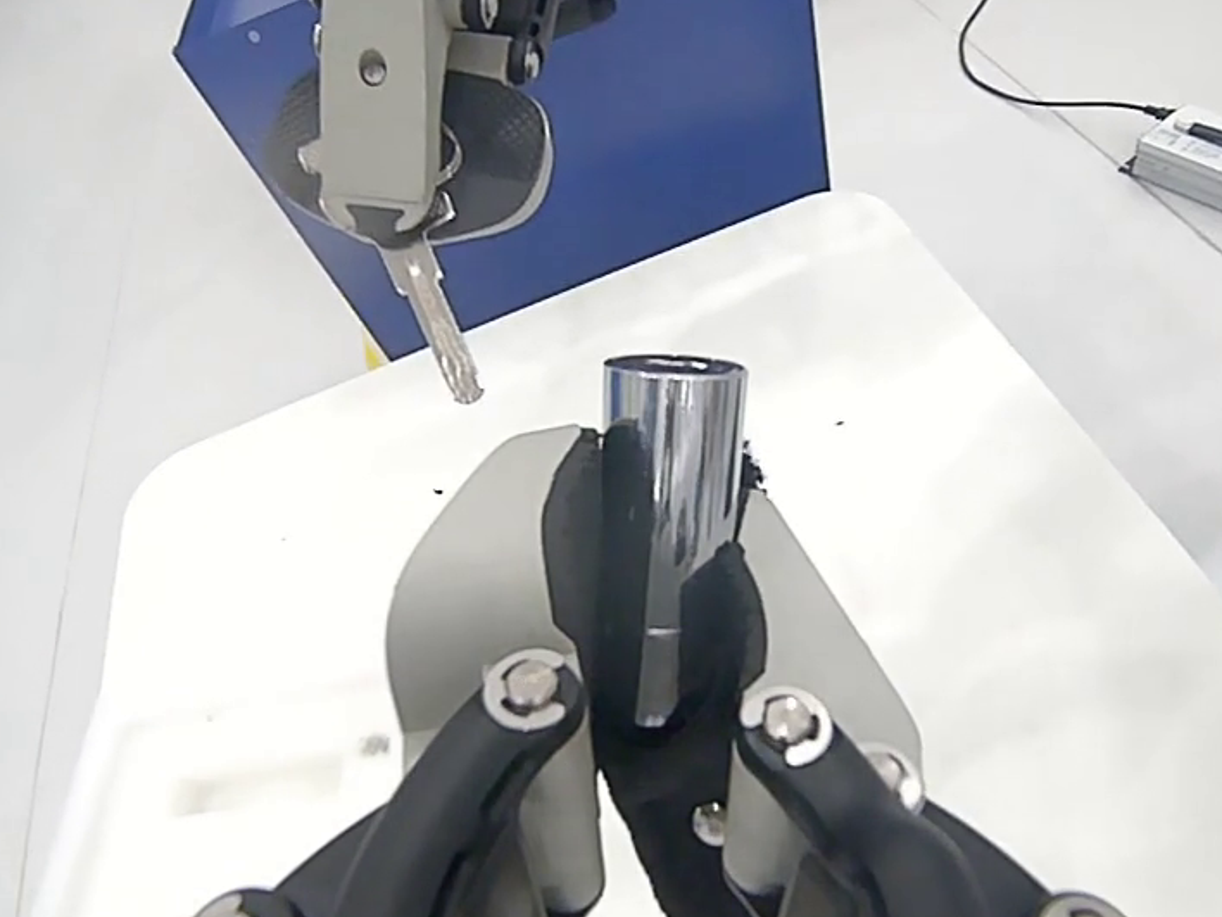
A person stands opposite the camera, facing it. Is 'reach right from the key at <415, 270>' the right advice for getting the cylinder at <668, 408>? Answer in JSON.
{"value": "no"}
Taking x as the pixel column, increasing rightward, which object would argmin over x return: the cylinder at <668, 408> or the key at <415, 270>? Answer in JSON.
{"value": "the key"}
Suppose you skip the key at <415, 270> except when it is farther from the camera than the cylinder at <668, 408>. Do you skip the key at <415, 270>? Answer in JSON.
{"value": "no"}
